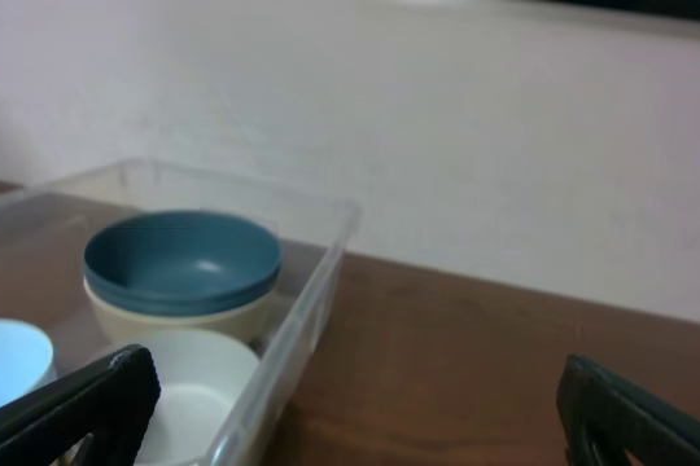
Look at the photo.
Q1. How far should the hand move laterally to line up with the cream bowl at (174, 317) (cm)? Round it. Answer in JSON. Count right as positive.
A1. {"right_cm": -13}

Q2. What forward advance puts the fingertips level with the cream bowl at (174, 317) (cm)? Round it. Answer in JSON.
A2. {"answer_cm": 19}

